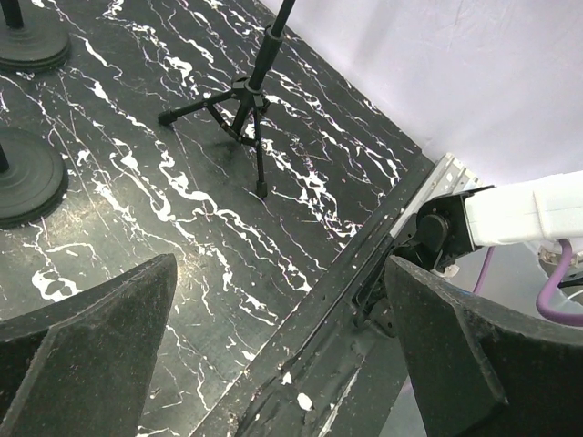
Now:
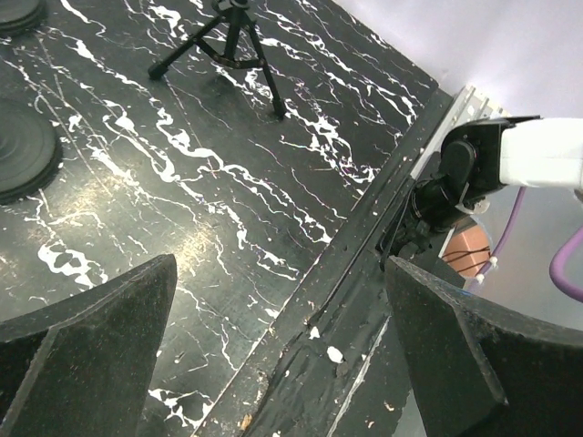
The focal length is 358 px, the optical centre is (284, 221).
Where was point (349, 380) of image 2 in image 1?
[316, 428]
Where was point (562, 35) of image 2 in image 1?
[529, 123]
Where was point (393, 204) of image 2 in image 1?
[371, 259]
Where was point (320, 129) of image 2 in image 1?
[309, 183]
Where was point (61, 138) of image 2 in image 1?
[68, 171]
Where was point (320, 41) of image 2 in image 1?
[317, 102]
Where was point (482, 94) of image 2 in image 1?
[460, 163]
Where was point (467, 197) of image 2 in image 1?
[440, 262]
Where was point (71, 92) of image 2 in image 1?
[83, 128]
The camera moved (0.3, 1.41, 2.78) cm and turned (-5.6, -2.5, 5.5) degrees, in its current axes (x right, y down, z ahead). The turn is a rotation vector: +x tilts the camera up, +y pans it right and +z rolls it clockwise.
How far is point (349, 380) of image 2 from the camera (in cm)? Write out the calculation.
In image 1: (316, 428)
Lens distortion: small
Corrected for the turn = (316, 428) rotated by (5.6, 2.5, -5.5) degrees = (347, 380)
Disparity in x = 347 - 349 = -2 px, too small to triangulate
Depth by eye ~ 34.4 cm
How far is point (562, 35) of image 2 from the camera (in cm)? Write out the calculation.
In image 1: (529, 123)
Lens distortion: small
Corrected for the turn = (529, 123) rotated by (5.6, 2.5, -5.5) degrees = (549, 55)
Disparity in y = 55 - 35 = 20 px
Pixels from centre = 55 - 221 = -166 px
Depth = (focal length * move down - pixels from centre * move ahead) / disparity = (358 * 1.41 - (-166) * 2.78) / 20 = (504.78 - (-461.48)) / 20 = 966.26 / 20 = 48.3 cm
